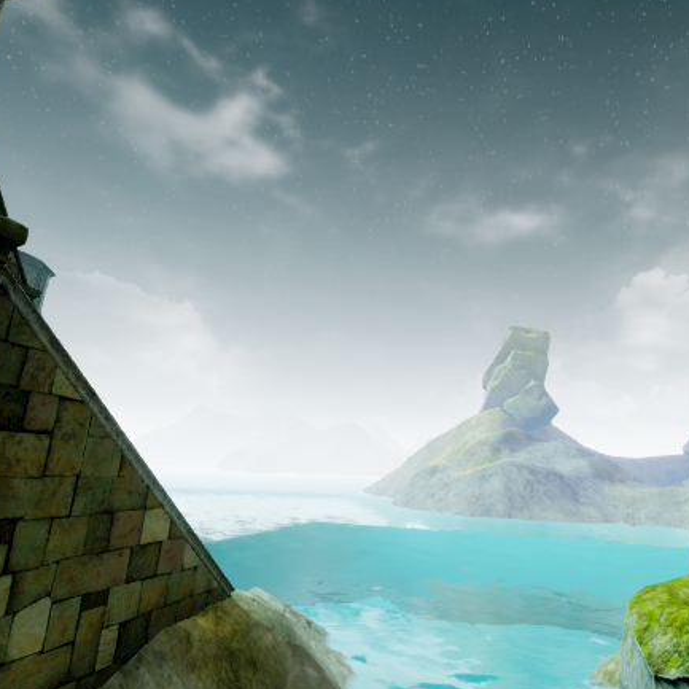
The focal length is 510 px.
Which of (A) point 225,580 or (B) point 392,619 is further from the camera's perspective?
(B) point 392,619

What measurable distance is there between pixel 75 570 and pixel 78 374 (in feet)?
6.26

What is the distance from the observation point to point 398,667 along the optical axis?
397 inches

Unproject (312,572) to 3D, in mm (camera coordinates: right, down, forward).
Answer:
(-2316, 18956, 44485)

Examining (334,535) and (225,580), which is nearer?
(225,580)

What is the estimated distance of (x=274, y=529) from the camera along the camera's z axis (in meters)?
70.9

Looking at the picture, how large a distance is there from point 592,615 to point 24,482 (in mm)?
33682

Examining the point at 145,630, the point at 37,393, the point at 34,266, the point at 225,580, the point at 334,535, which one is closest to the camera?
the point at 37,393

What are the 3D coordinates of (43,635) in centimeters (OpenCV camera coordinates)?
(-269, 263, 510)

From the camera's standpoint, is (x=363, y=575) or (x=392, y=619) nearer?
(x=392, y=619)

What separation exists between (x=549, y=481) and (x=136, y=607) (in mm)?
43322

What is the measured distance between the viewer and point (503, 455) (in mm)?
49913

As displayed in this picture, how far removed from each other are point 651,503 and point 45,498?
46.3 meters

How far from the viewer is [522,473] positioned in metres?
44.0

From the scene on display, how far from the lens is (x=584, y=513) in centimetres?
4019

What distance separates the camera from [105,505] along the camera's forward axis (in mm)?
5753

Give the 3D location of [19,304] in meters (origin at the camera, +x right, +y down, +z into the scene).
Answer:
(-2.85, -0.38, 4.83)

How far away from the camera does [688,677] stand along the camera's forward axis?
2.71 meters

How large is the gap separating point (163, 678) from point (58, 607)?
5.53 ft

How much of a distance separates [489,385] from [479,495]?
35.4 meters

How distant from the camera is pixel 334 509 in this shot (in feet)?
230

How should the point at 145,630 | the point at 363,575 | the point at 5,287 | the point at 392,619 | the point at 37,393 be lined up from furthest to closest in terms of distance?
the point at 363,575, the point at 392,619, the point at 145,630, the point at 37,393, the point at 5,287

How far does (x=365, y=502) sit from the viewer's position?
222 ft
